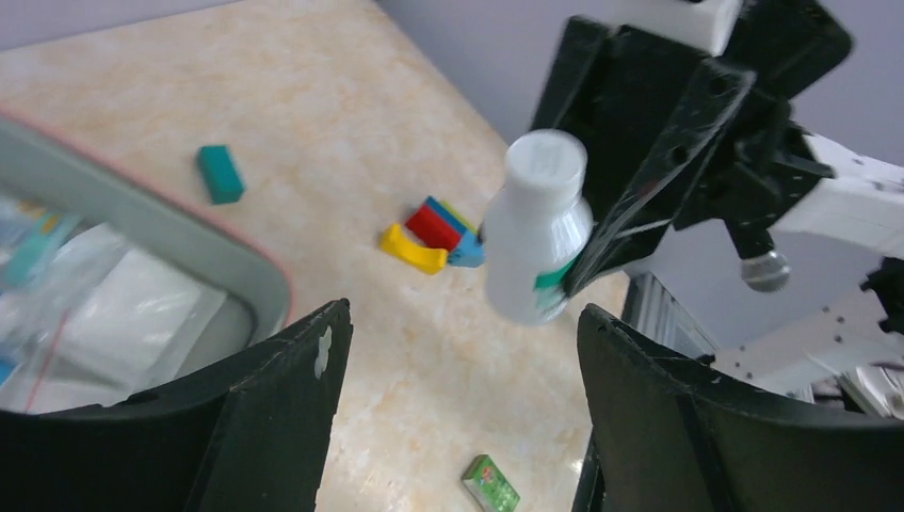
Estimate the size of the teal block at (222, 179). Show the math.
True size ≈ 5.5 cm
Opposite edges: (209, 146), (231, 201)
Size in the image = √((231 − 209)² + (201 − 146)²) = 59 px
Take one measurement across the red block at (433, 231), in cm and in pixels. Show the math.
True size ≈ 6.4 cm
Opposite edges: (414, 214), (454, 249)
Size in the image = √((454 − 414)² + (249 − 214)²) = 53 px
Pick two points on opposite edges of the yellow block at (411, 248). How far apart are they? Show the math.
True size ≈ 8.2 cm
Opposite edges: (383, 233), (445, 266)
Size in the image = √((445 − 383)² + (266 − 233)²) = 70 px
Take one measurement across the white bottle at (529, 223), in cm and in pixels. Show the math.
True size ≈ 4.3 cm
Opposite edges: (488, 209), (585, 242)
Size in the image = √((585 − 488)² + (242 − 209)²) = 102 px
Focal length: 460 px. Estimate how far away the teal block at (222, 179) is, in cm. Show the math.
Distance from the camera = focal length × true size ÷ size in the image = 460 × 5.5 ÷ 59 = 42.9 cm
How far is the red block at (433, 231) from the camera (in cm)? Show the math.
Distance from the camera = focal length × true size ÷ size in the image = 460 × 6.4 ÷ 53 = 55.5 cm
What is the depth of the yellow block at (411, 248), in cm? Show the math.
Distance from the camera = focal length × true size ÷ size in the image = 460 × 8.2 ÷ 70 = 53.9 cm
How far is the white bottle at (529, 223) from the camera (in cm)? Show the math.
Distance from the camera = focal length × true size ÷ size in the image = 460 × 4.3 ÷ 102 = 19.4 cm
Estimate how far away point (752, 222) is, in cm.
31.8
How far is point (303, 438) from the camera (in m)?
0.11
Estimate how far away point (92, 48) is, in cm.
42.8
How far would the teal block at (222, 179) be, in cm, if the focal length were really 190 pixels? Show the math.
Distance from the camera = focal length × true size ÷ size in the image = 190 × 5.5 ÷ 59 = 17.7 cm
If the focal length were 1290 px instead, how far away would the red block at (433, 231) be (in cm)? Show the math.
Distance from the camera = focal length × true size ÷ size in the image = 1290 × 6.4 ÷ 53 = 155.8 cm
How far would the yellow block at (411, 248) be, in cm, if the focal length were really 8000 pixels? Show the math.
Distance from the camera = focal length × true size ÷ size in the image = 8000 × 8.2 ÷ 70 = 937.1 cm
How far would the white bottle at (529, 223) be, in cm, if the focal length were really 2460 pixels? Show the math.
Distance from the camera = focal length × true size ÷ size in the image = 2460 × 4.3 ÷ 102 = 103.7 cm
